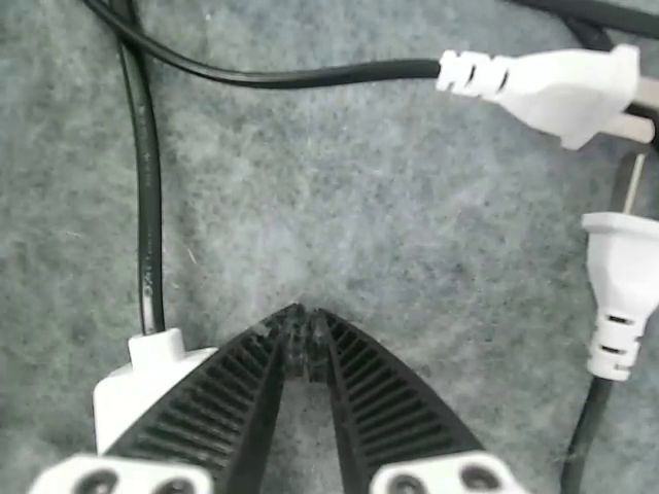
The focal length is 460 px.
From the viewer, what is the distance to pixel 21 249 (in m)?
0.12

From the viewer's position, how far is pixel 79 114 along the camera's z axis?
0.12 metres

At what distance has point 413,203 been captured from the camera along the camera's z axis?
0.12 meters

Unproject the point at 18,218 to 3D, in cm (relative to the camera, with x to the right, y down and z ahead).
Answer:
(-8.1, -0.7, 11.6)

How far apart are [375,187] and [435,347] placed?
44mm

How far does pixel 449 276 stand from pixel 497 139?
0.119ft

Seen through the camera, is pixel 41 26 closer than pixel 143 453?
No

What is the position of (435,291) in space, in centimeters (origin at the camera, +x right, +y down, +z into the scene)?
(2.4, 1.1, 11.9)

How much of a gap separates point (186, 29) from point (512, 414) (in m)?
0.13

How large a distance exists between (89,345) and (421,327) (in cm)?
8.5

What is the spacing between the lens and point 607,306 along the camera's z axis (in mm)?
114

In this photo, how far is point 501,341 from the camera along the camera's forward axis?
120mm

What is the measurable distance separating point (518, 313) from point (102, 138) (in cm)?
11.3

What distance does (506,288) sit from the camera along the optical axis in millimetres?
119

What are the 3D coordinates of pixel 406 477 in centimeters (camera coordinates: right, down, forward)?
(1.0, 3.5, 7.2)

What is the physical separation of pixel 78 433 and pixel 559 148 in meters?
0.14

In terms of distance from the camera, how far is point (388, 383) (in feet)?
0.31

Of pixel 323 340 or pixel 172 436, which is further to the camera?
pixel 323 340

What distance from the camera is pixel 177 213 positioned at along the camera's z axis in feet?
0.38

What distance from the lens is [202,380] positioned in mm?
95

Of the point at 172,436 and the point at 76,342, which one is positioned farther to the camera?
the point at 76,342
